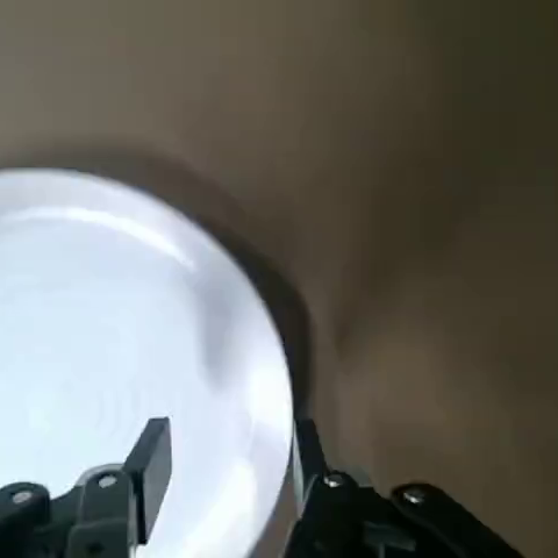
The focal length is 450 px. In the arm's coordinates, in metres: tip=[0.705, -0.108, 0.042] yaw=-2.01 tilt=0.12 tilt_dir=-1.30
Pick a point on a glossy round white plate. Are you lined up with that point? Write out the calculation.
Glossy round white plate: pixel (62, 310)
Going straight down, the gripper lands at: (231, 408)
Gap right in the image ≈ -0.067 m
Gap up in the image ≈ 0.042 m
Image right, in the arm's axes = (cos(yaw), sin(yaw)) = (cos(-2.01), sin(-2.01)) = (-0.425, -0.905)
Image up, in the arm's axes = (-sin(yaw), cos(yaw)) = (0.905, -0.425)
Move = gap right × image right + gap up × image up = -0.067 × (-0.425, -0.905) + 0.042 × (0.905, -0.425) = (0.066, 0.043) m
Target = tip + move = (0.705, -0.108) + (0.066, 0.043) = (0.771, -0.065) m
Length of the move = √(0.066² + 0.043²) = 0.079 m
Lined up (within 0.02 m)? 0.079 ≥ 0.02, so no
